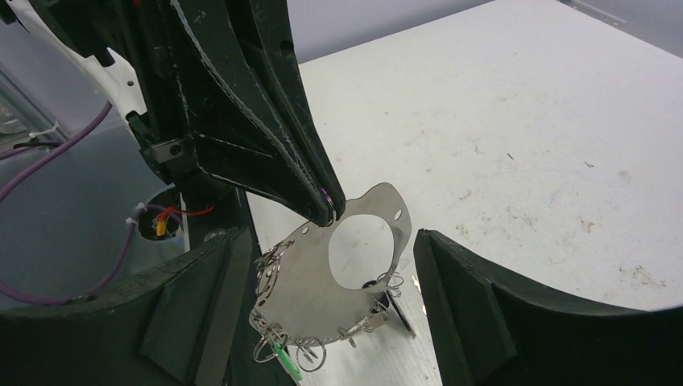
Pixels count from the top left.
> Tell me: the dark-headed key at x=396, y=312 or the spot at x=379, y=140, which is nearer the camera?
the dark-headed key at x=396, y=312
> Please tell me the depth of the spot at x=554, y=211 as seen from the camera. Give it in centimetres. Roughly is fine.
40 centimetres
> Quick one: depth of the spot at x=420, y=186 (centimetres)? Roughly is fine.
45 centimetres
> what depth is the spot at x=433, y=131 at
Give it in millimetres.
515 millimetres
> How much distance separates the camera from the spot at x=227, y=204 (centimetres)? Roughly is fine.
47 centimetres
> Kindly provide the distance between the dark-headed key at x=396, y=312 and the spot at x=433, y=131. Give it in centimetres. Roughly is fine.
28 centimetres
